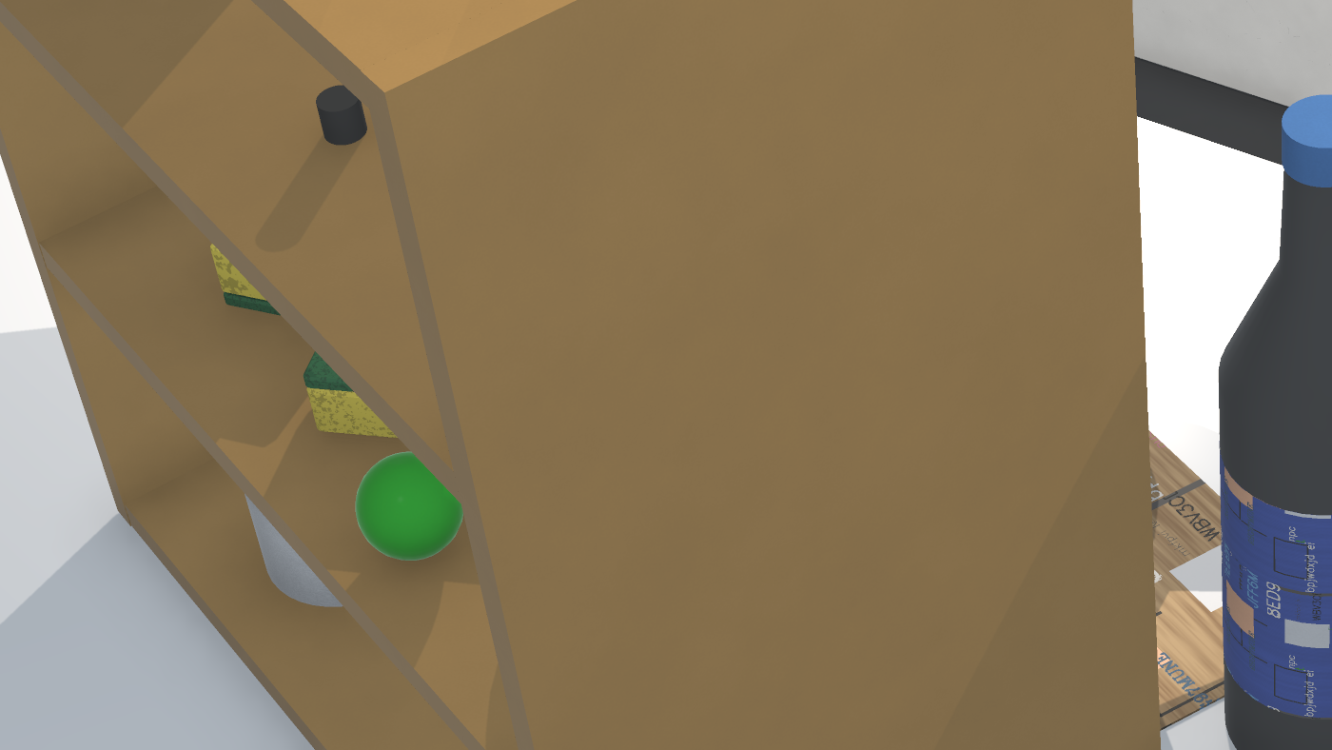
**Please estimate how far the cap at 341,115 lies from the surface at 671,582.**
0.205 m

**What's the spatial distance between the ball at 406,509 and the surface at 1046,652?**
0.242 m

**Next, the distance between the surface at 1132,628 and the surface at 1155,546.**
0.170 m

